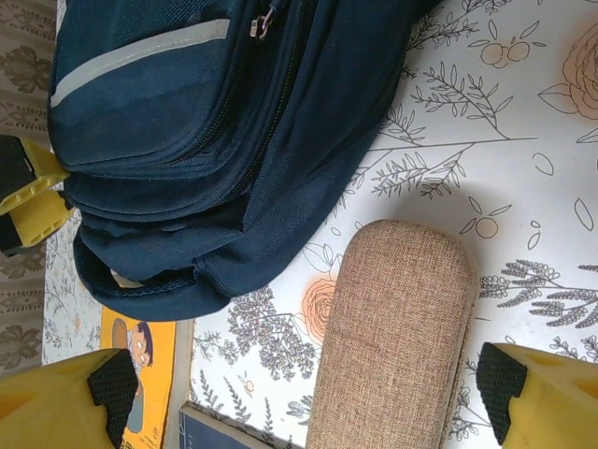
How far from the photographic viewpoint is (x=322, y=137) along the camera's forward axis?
16.4 centimetres

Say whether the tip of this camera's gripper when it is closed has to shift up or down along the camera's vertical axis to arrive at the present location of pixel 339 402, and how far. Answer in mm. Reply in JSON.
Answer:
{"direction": "down", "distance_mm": 46}

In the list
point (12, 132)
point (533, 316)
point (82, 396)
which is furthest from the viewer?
point (12, 132)

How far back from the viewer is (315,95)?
151 millimetres

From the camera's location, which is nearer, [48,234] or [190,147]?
[190,147]

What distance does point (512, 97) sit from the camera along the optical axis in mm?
156

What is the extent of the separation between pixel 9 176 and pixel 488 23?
313 millimetres

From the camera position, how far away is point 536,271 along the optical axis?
15.0 cm

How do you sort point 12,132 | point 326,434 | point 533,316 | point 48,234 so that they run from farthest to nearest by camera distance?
point 12,132 → point 48,234 → point 326,434 → point 533,316

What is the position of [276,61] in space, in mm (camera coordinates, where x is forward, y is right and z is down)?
(158, -11, -71)

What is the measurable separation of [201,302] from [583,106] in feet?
0.682

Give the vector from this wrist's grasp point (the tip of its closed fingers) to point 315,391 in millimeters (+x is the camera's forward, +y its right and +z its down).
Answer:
(83, 5, 46)

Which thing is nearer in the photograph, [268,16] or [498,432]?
[498,432]

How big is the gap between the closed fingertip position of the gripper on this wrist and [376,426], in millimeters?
87

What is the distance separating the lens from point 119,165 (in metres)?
0.221

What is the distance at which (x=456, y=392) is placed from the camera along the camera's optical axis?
155 millimetres

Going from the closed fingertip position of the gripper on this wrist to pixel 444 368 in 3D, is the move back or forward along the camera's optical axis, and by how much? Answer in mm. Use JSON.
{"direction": "forward", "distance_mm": 53}

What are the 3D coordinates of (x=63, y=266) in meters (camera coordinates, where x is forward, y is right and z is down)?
(0.489, -0.323, 0.057)

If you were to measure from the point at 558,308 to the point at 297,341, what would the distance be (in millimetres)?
141

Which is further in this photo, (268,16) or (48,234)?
(48,234)

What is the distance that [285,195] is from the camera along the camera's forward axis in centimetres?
17.3

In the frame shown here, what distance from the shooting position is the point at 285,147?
15.3 centimetres

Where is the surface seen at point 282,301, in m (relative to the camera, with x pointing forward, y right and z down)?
(0.238, -0.012, 0.050)

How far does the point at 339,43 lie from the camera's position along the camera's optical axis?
0.151 meters

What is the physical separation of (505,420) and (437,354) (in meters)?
0.065

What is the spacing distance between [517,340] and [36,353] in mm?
685

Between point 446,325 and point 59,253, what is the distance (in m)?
0.527
